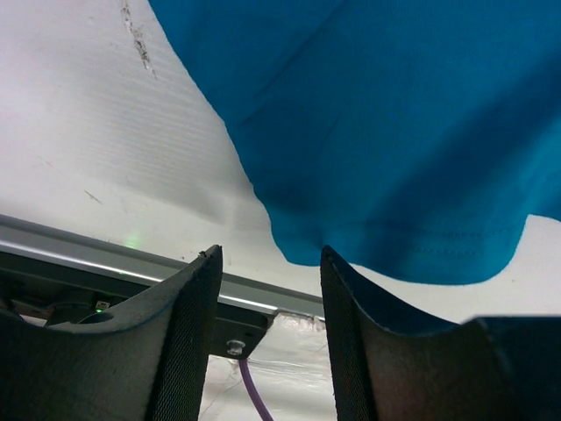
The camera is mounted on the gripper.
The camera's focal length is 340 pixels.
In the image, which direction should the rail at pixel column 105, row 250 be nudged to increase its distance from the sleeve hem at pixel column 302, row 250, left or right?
left
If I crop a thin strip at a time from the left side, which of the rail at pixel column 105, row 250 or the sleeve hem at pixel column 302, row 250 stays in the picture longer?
the sleeve hem
